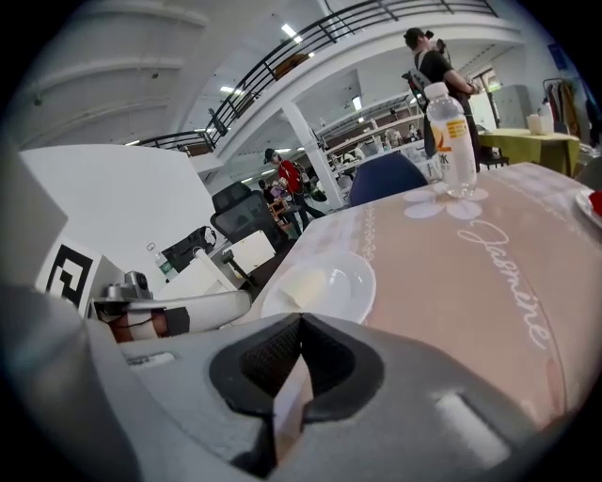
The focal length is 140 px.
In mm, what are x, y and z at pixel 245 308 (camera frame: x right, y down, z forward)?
(-53, 62, 118)

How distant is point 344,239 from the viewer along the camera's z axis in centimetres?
25.2

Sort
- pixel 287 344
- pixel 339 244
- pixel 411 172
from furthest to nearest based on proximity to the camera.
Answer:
pixel 411 172, pixel 339 244, pixel 287 344

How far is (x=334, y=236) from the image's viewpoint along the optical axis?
0.281 meters

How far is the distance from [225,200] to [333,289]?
1.178 m

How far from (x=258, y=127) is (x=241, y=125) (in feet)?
1.391

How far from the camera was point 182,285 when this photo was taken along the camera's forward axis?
0.339m

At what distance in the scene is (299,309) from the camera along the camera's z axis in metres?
0.163

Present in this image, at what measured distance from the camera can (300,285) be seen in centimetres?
19.8

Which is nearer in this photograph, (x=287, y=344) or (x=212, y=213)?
(x=287, y=344)

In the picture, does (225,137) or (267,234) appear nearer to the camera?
(267,234)

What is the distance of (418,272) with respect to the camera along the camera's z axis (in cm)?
12.3

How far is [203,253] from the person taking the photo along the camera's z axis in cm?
41.1

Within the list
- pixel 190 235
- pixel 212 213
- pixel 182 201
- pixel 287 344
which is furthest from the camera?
pixel 212 213

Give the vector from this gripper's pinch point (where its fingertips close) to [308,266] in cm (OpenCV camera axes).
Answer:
(1.6, -1.0, 12.5)

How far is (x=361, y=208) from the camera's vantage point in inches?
13.21

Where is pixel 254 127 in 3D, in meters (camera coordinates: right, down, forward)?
(-0.997, -2.356, 2.420)

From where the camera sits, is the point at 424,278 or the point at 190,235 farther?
the point at 190,235

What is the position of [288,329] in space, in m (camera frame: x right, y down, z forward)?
(-0.009, 0.056, 0.082)

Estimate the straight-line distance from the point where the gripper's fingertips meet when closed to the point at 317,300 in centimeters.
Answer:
6.4

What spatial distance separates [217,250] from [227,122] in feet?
12.135

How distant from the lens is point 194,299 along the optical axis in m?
0.088

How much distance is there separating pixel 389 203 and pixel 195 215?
1.808m

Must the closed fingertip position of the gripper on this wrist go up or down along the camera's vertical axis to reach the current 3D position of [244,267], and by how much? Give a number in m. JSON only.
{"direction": "down", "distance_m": 0.166}

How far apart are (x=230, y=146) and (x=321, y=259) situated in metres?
3.896

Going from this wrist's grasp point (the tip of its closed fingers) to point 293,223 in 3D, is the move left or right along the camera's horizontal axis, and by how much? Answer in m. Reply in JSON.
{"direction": "left", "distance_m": 0.059}

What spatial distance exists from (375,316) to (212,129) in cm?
493.8
